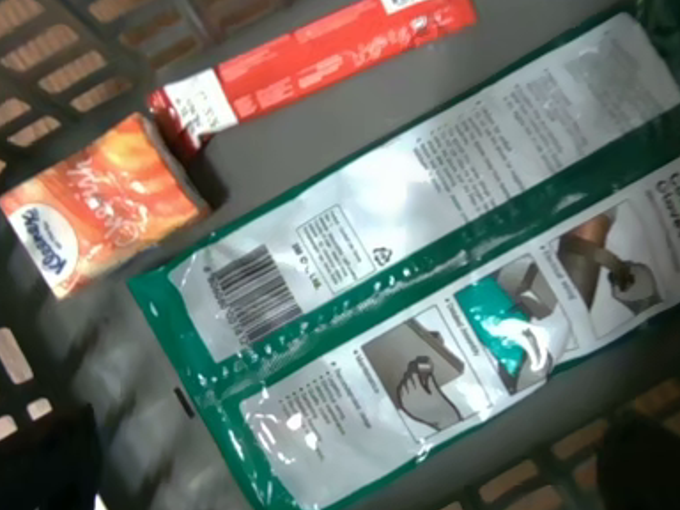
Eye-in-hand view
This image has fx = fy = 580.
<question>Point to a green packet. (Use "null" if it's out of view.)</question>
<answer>x=493, y=254</answer>
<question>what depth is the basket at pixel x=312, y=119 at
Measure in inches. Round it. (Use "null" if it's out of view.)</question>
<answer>11</answer>
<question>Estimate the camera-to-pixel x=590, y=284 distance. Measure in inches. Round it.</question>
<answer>10</answer>
